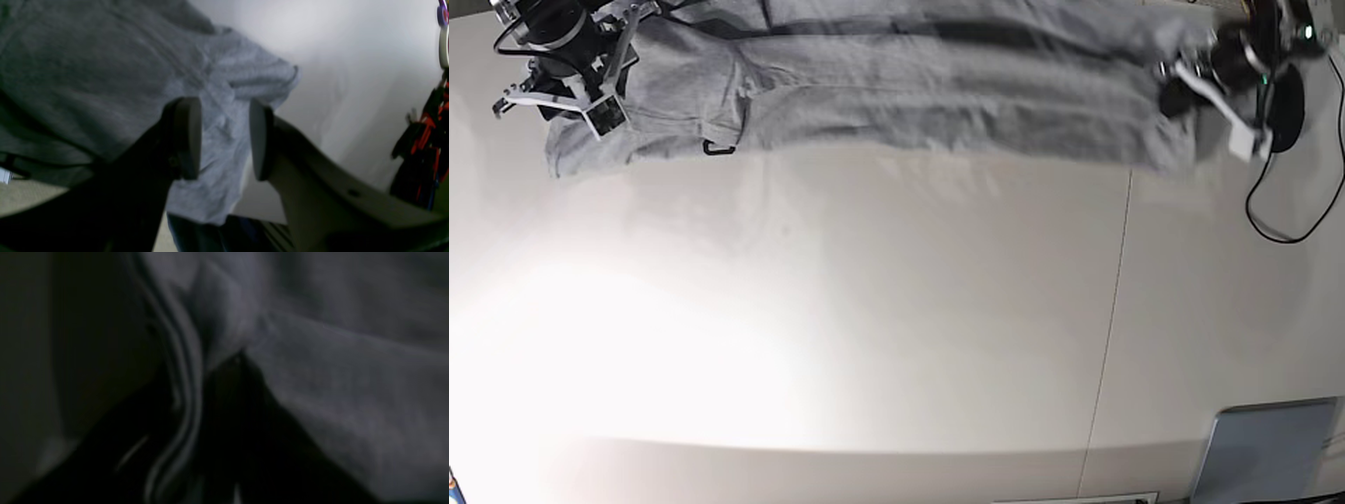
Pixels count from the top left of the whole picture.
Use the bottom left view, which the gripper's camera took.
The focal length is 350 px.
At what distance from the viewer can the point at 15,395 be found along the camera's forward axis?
0.313 ft

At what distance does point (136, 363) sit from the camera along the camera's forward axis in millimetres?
106

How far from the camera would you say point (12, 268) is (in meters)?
0.094

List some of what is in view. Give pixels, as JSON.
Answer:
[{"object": "T-shirt", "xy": [430, 387]}]

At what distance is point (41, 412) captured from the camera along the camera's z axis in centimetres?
9.8

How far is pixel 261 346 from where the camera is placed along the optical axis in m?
0.122

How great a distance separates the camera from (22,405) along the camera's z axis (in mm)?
96

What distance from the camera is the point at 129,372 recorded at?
4.15 inches
